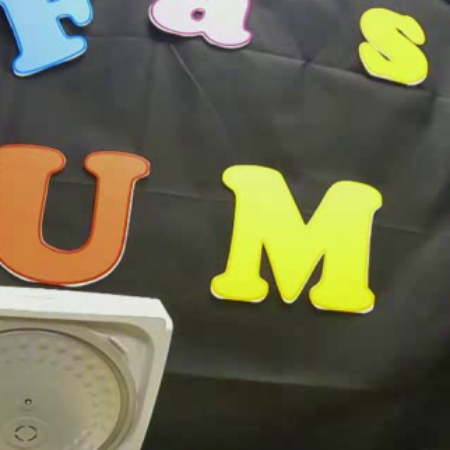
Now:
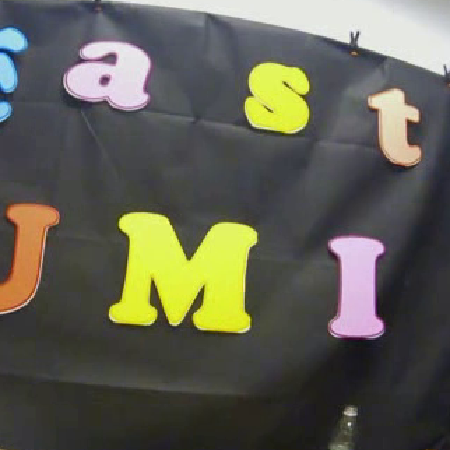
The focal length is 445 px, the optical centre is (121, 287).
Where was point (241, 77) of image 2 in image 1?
[351, 21]
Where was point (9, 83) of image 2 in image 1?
[82, 16]
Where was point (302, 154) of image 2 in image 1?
[423, 109]
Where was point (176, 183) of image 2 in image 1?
[288, 133]
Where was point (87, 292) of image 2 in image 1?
[184, 260]
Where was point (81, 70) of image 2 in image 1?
[169, 3]
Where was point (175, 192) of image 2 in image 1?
[287, 142]
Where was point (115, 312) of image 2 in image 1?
[218, 285]
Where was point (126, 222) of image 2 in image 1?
[231, 176]
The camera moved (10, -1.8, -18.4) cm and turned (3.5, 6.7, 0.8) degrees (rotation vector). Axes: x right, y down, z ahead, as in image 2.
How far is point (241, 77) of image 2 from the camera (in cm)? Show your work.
Match in image 1: (351, 21)
Lens distortion: too large to triangulate
Depth by eye ≈ 101.4 cm
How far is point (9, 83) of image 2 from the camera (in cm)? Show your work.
Match in image 1: (82, 16)
Lens distortion: too large to triangulate
Depth by eye ≈ 99.8 cm
